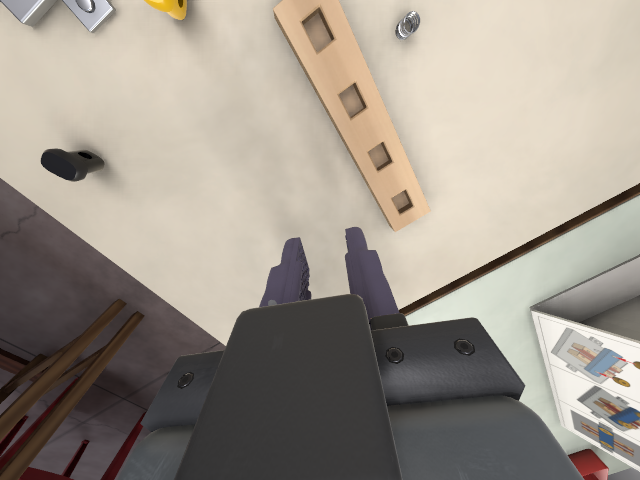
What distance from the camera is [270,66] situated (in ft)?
0.592

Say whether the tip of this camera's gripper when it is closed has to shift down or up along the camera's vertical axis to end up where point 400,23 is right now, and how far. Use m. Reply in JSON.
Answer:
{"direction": "up", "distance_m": 0.164}

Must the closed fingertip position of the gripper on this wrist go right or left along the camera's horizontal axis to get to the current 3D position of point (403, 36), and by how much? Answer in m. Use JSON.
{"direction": "right", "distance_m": 0.058}

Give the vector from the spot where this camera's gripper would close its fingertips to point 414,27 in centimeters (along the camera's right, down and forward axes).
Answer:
(6.5, -16.3, 1.3)

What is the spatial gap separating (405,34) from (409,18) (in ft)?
0.038

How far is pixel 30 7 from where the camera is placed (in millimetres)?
148

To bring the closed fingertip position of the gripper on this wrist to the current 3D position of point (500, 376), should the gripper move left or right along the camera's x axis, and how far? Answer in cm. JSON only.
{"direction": "right", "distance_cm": 3.7}

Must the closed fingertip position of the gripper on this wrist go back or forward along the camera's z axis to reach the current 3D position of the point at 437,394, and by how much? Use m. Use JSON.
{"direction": "back", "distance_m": 0.105}

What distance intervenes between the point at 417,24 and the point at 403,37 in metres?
0.012

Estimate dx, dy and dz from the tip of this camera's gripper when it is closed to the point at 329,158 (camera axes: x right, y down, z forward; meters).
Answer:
(0.004, -0.082, 0.057)

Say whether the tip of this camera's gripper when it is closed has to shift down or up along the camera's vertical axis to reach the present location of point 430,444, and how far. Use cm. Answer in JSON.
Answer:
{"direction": "down", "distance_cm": 3.3}

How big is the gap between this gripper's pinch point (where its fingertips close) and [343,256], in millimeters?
109

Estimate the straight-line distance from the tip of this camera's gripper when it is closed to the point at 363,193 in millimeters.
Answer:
100

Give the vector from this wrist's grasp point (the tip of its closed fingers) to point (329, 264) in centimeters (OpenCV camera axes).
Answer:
(0.7, 2.1, 11.0)

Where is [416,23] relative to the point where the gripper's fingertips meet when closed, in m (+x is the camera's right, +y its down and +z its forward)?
(0.065, -0.163, 0.010)

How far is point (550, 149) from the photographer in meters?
0.232

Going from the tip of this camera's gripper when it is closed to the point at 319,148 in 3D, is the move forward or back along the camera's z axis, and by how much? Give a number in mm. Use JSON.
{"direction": "forward", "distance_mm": 52}

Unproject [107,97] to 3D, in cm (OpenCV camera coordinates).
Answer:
(-16.3, -10.9, 17.9)

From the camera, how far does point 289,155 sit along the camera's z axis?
0.211 m
